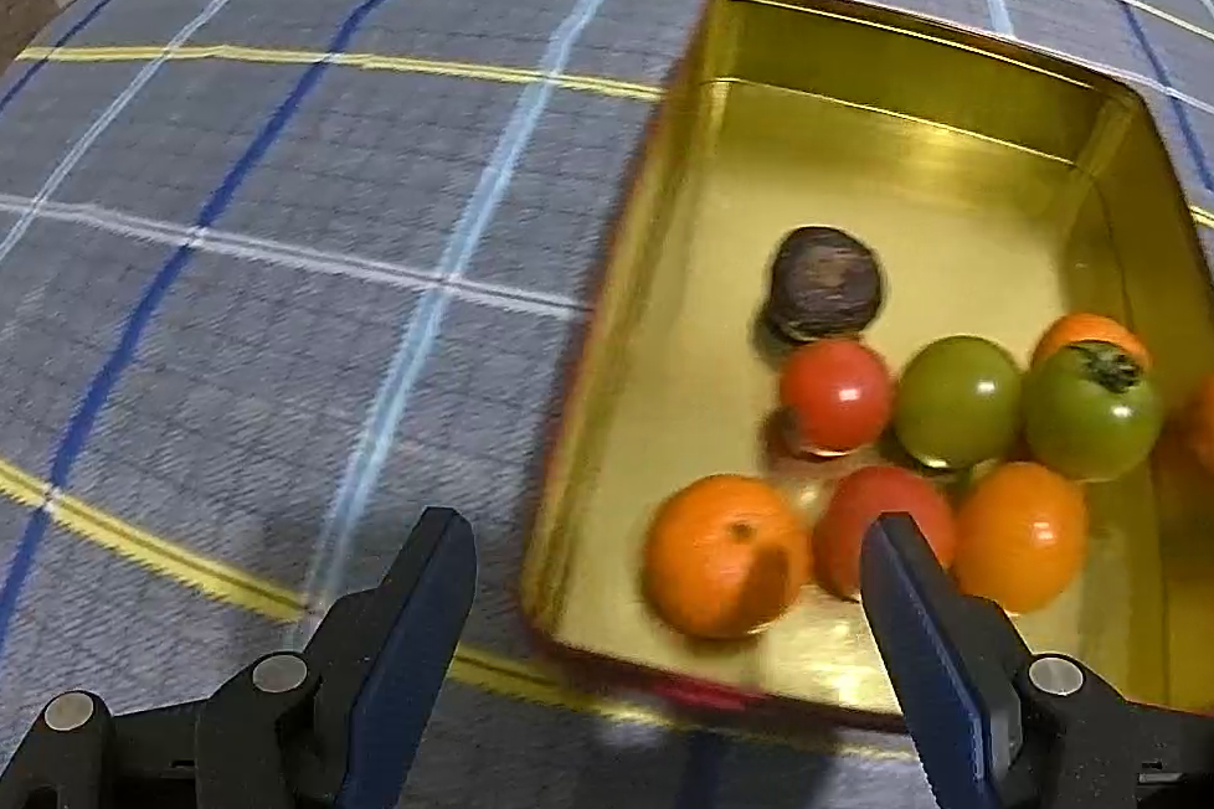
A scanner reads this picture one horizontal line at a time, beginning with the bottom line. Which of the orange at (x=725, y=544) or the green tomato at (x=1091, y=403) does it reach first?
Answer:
the orange
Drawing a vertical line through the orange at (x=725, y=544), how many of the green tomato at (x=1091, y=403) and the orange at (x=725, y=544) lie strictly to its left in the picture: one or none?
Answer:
none
